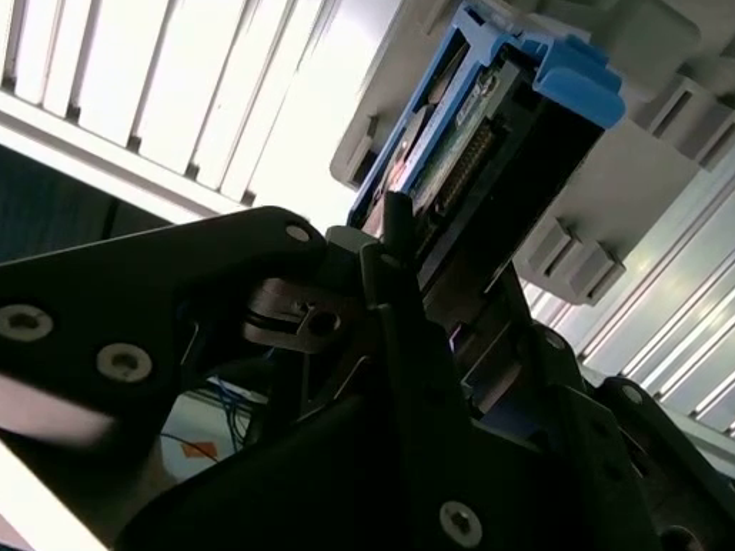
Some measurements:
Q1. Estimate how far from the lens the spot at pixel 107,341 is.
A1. About 7.4 cm

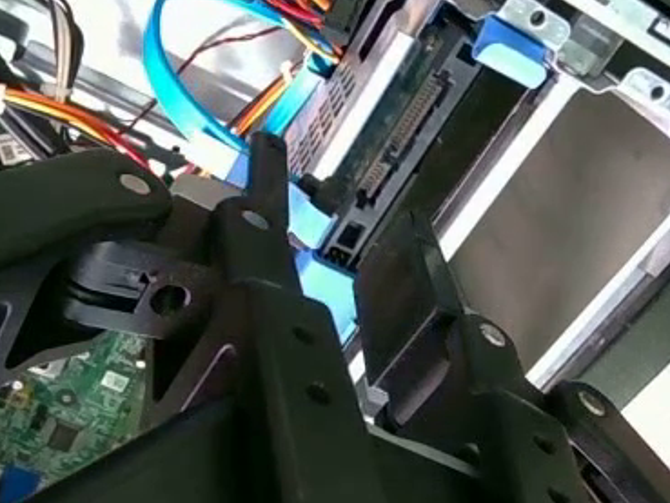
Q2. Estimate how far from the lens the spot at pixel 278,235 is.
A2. About 11.5 cm

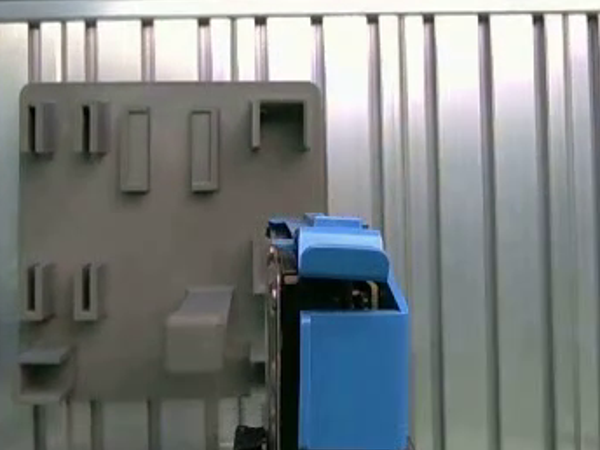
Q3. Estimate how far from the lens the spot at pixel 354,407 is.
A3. About 12.2 cm

